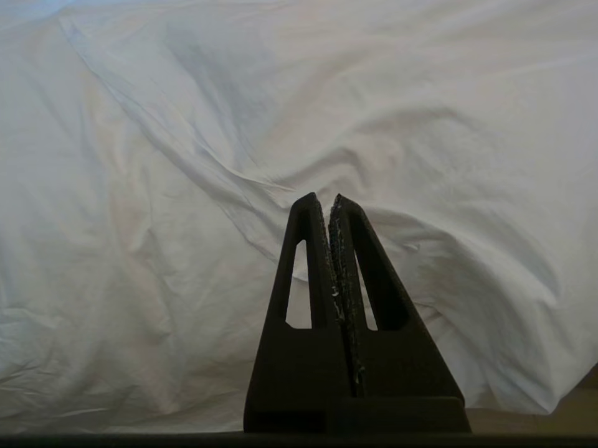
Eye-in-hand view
viewer distance to the spot at pixel (37,226) (m) = 0.413
viewer distance to the duvet at (148,187) (m) = 0.406
viewer distance to the spot at pixel (148,45) (m) = 0.488
viewer distance to the spot at pixel (7,275) (m) = 0.420
viewer distance to the spot at pixel (120,113) (m) = 0.435
viewer distance to the spot at pixel (177,269) (m) = 0.408
the spot at pixel (397,172) depth value (m) = 0.354
the spot at pixel (259,263) range from camera (m) = 0.392
